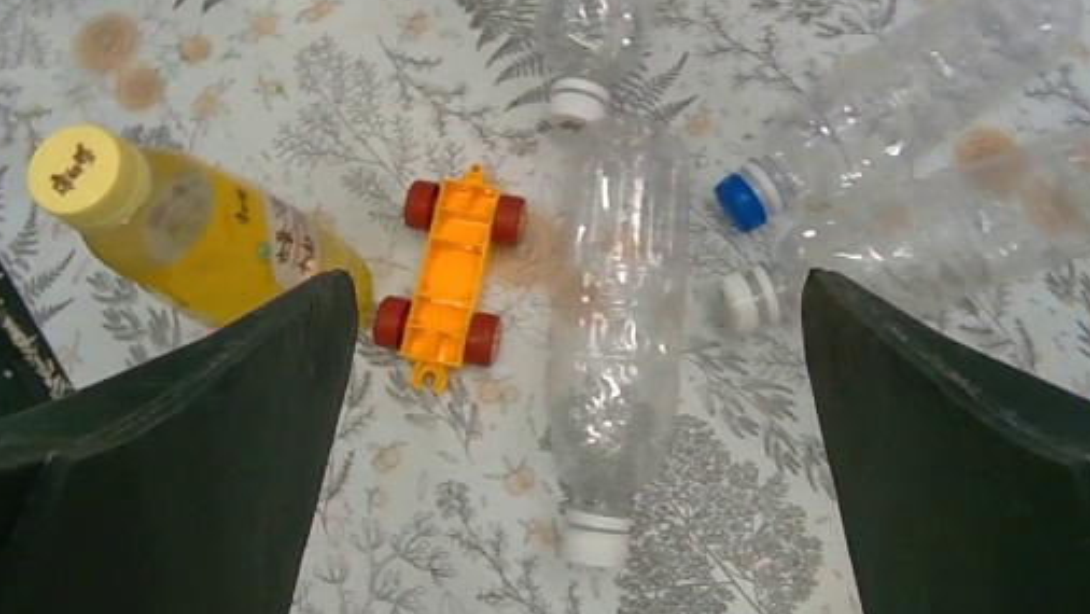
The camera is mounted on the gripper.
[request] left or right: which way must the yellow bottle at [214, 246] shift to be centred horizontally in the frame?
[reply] Right.
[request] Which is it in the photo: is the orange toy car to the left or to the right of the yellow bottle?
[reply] Right.
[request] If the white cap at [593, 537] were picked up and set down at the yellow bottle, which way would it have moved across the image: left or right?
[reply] Left.
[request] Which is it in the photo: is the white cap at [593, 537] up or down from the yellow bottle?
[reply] Down.
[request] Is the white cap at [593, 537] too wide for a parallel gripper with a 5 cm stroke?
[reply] No.
